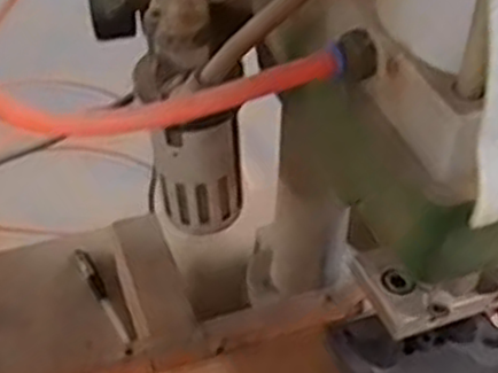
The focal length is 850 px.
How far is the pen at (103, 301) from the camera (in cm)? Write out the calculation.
Opposite edges: (78, 249), (131, 354)
Physical size across the line of sight ≈ 10.7 cm
Apparent size = √((131 − 78)² + (354 − 249)²) = 118 px
Depth = focal length × physical size / apparent size = 850 × 10.7 / 118 = 77.1 cm
